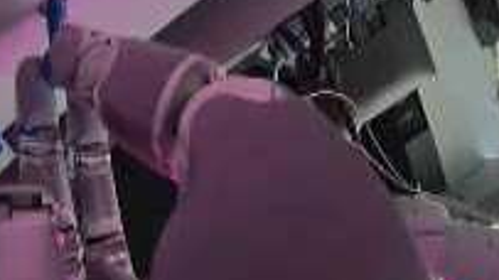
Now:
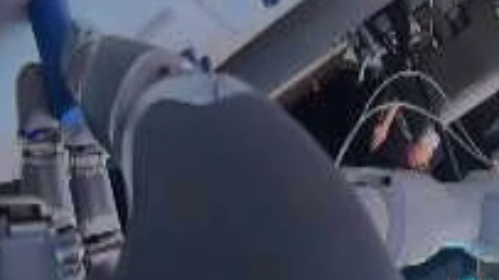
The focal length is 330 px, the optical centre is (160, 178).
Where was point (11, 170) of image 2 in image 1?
out of view
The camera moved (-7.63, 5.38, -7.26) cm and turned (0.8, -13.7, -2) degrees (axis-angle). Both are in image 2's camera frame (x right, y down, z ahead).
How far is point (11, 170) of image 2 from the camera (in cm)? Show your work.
Same point in image 1: out of view, so can't triangulate
Estimated depth ≈ 26.2 cm
